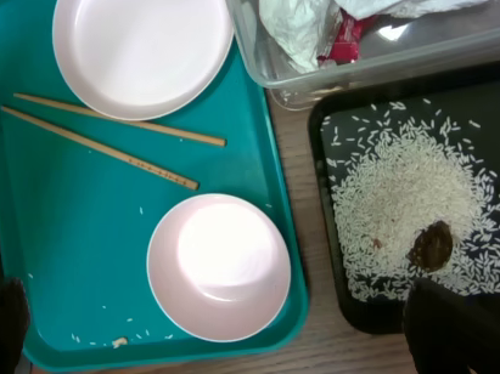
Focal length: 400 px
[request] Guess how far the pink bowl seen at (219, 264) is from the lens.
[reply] The camera is 35.6 centimeters from the pink bowl seen at (219, 264).
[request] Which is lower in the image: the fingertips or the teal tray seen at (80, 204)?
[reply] In the image, the fingertips appear lower than the teal tray seen at (80, 204).
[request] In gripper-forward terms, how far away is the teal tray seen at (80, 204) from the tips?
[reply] Around 27.2 centimeters to go.
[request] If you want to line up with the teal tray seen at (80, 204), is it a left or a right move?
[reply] The teal tray seen at (80, 204)? left.
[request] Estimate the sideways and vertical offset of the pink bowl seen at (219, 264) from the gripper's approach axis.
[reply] In gripper coordinates, pointing the fingers straight at the pink bowl seen at (219, 264) calls for a shift of 0.3 centimeters to the right and 16.7 centimeters down.
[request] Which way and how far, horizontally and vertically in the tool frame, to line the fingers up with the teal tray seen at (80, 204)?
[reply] The in-plane displacement from the gripper axis to the teal tray seen at (80, 204) amounts to 13.8 centimeters to the left and 14.4 centimeters down.
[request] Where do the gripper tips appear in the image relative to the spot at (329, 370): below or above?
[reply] The gripper tips appear above the spot at (329, 370) in the image.
